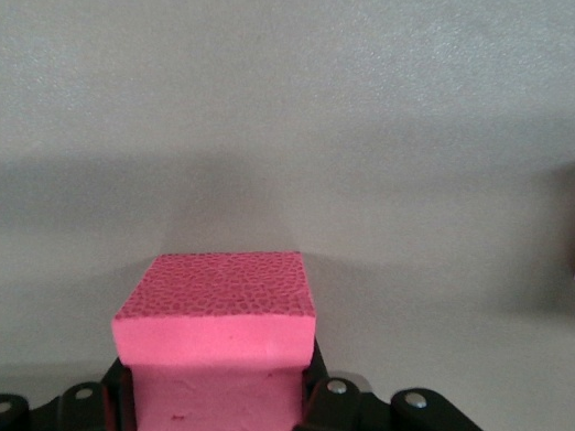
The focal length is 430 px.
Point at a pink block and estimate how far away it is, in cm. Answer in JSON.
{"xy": [213, 332], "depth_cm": 11.8}
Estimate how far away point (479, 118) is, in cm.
16.5
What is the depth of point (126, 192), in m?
0.175
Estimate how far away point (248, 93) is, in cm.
16.6
